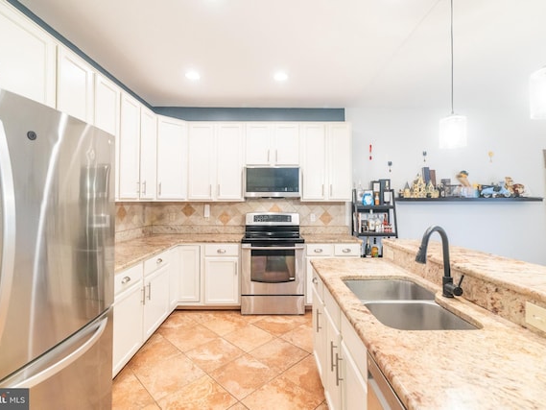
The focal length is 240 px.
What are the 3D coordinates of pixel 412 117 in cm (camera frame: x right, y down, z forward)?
(203, -128, 357)

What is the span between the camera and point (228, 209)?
3.53 meters

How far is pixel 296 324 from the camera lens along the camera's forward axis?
8.93 feet

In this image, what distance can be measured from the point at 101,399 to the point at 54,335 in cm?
61

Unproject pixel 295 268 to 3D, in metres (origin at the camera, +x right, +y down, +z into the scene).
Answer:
(0.27, 0.77, 2.95)

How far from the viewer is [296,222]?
10.8ft

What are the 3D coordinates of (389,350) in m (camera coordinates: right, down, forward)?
(0.36, 0.45, 0.75)

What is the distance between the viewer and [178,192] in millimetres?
3128

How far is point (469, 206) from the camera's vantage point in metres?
3.51

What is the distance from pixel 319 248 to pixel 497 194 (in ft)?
8.57

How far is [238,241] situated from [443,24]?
278cm

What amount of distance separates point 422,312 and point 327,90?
2555 mm

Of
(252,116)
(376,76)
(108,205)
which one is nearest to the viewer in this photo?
(108,205)

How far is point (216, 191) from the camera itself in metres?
3.24

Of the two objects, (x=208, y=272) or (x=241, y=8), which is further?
(x=208, y=272)

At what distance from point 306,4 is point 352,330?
199 cm

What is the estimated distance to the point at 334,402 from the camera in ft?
4.46

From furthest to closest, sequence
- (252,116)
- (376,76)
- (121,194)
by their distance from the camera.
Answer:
(252,116), (376,76), (121,194)

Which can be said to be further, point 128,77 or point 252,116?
point 252,116

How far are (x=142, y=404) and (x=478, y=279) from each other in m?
2.14

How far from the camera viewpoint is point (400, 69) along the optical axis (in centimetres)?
255

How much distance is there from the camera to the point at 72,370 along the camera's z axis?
1151 millimetres

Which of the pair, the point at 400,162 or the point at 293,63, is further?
the point at 400,162
